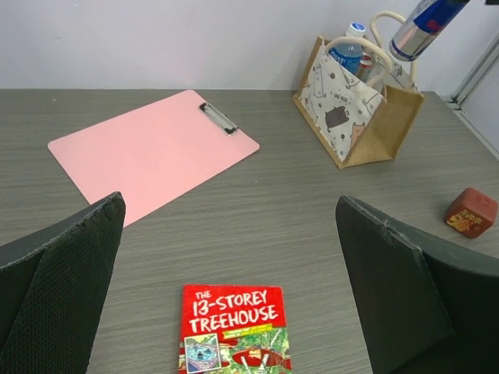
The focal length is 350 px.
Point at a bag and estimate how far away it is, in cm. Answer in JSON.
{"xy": [361, 124], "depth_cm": 62.6}
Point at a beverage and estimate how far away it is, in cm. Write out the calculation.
Position in the image: (433, 13)
Edge pixels: (411, 13), (436, 36)
Span in the image = sqrt((436 - 411)^2 + (36 - 13)^2) = 34 px
Physical span ≈ 4.6 cm
Distance from the camera = focal length * physical span / span in the image = 350 * 4.6 / 34 = 47.4 cm
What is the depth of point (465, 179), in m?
0.72
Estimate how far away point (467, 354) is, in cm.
7.2
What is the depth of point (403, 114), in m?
0.64
